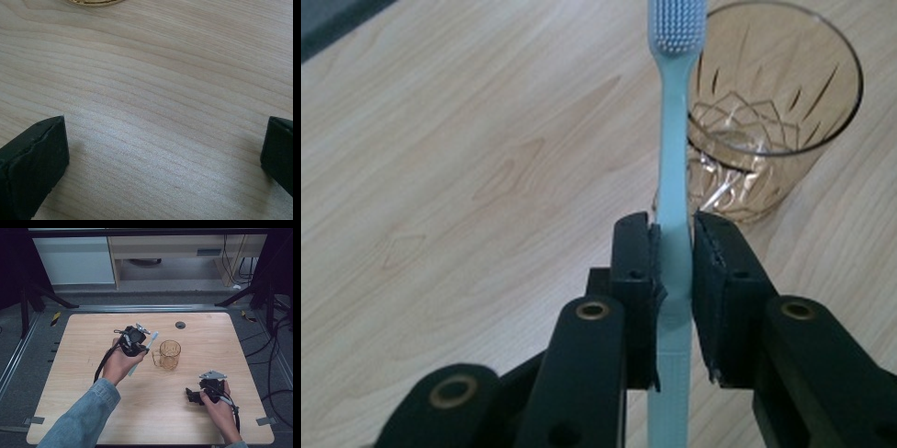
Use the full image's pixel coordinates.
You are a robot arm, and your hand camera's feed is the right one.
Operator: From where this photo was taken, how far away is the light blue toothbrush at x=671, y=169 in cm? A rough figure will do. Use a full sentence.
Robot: The camera sees the light blue toothbrush at x=671, y=169 at a depth of 10 centimeters.
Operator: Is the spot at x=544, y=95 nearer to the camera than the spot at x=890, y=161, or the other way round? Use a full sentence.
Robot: Comparing how far the spot at x=890, y=161 and the spot at x=544, y=95 are from the camera, the nearer is the spot at x=890, y=161.
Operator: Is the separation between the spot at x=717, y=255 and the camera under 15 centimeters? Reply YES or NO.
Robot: YES.
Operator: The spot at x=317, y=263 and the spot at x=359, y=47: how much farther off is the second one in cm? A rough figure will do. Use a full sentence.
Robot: Measured from the camera, the spot at x=359, y=47 sits behind the spot at x=317, y=263 by 6 centimeters.
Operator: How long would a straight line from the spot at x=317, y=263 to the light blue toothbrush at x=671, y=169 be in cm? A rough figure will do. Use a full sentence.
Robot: The light blue toothbrush at x=671, y=169 lies at a distance from the spot at x=317, y=263 of about 27 centimeters.
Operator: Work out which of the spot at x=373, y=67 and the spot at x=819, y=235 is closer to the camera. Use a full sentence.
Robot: Weighing the spot at x=373, y=67 against the spot at x=819, y=235 for camera distance, the nearer is the spot at x=819, y=235.
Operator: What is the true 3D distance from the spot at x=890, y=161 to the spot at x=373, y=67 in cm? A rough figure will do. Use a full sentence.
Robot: Measured point to point, the spot at x=890, y=161 and the spot at x=373, y=67 are 38 centimeters apart.
